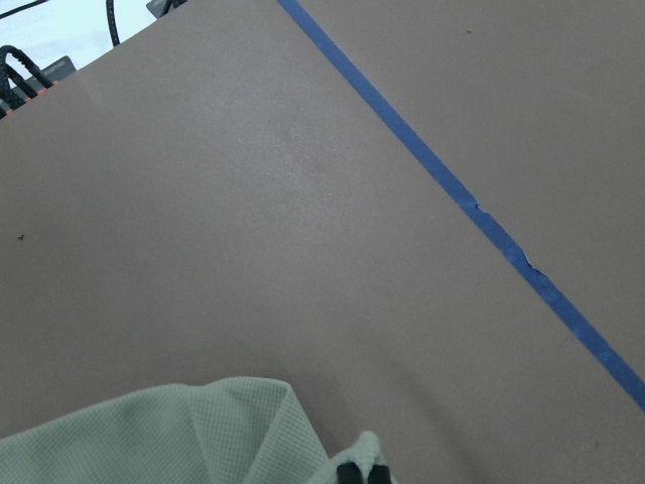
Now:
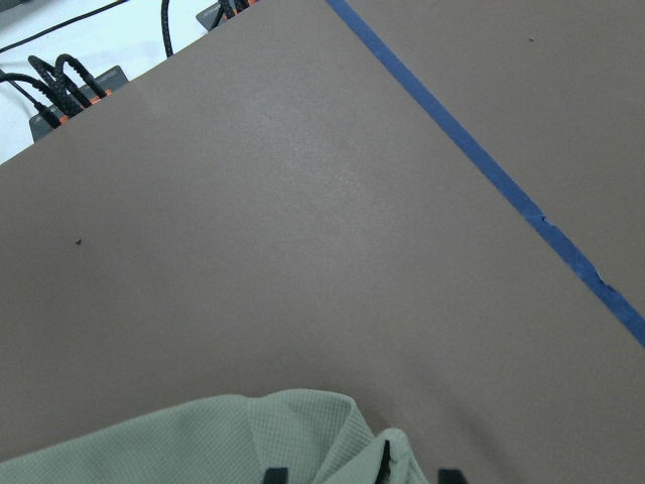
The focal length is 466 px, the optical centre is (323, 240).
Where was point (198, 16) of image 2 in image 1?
[148, 5]
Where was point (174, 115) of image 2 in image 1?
[117, 107]
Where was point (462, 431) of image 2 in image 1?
[397, 411]
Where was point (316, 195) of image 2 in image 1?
[259, 186]
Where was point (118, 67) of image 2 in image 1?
[67, 57]
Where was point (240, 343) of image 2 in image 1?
[183, 333]
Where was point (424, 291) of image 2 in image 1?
[363, 279]
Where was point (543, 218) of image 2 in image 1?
[477, 205]
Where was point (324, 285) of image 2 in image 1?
[266, 275]
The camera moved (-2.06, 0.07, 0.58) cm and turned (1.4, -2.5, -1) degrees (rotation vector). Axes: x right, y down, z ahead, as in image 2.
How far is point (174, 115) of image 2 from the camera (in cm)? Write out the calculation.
Match in image 1: (117, 107)
Lens distortion: small
With the camera's turn undone = (117, 107) rotated by (-1.4, 2.5, 1) degrees = (144, 118)
Shift in x = 144 − 174 = -30 px
Pixels from centre = 144 − 323 = -179 px
Depth = (focal length × move right − pixels from centre × move ahead) ÷ shift = (466 × (-2.06) − (-179) × 0.58) ÷ (-30) = (-959.96 − (-103.82)) ÷ (-30) = -856.14 ÷ (-30) = 28.5 cm
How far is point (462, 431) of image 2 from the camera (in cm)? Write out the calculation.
Match in image 1: (397, 411)
Lens distortion: small
With the camera's turn undone = (397, 411) rotated by (-1.4, 2.5, 1) degrees = (416, 427)
Shift in x = 416 − 462 = -46 px
Pixels from centre = 416 − 323 = 93 px
Depth = (focal length × move right − pixels from centre × move ahead) ÷ shift = (466 × (-2.06) − 93 × 0.58) ÷ (-46) = (-959.96 − 53.94) ÷ (-46) = -1013.9 ÷ (-46) = 22.0 cm
